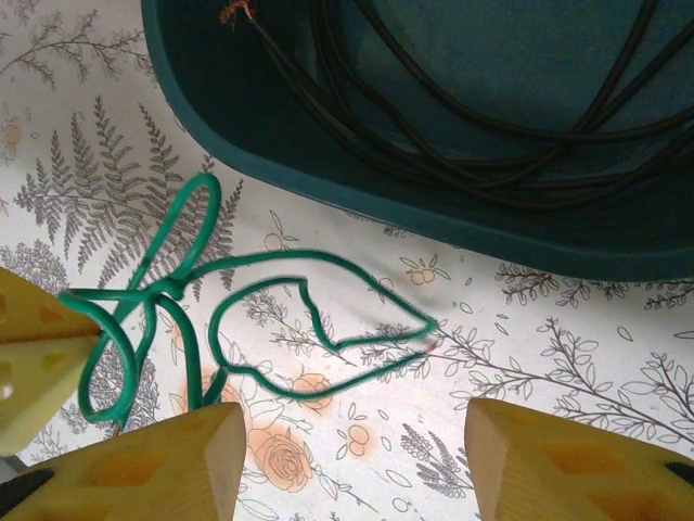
Does the teal tray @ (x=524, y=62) appear on the right-hand side relative to the gripper?
=> yes
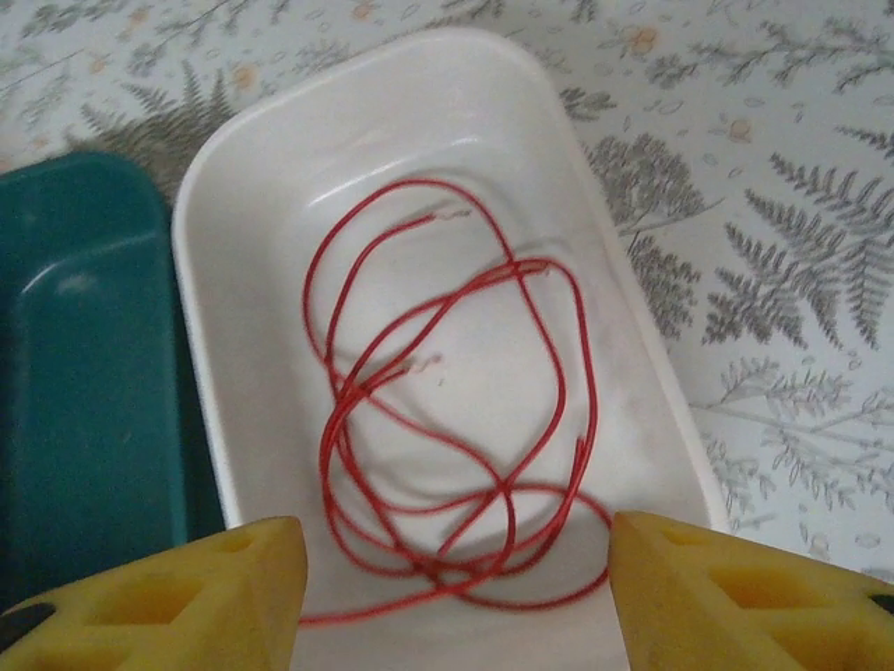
Does the teal tray @ (x=106, y=478) appear on the right-hand side relative to the gripper?
=> no
